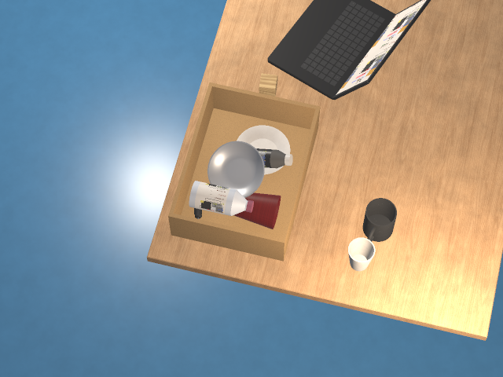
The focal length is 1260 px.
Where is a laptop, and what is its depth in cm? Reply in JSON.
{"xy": [342, 43], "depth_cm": 350.8}
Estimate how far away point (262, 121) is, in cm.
341.3
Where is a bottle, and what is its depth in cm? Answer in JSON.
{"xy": [218, 199], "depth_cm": 315.1}
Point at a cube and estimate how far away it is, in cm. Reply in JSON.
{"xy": [268, 84], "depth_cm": 341.4}
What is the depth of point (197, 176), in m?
3.34
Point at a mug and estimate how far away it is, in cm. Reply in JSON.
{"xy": [380, 219], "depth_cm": 328.5}
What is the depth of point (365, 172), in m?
3.35
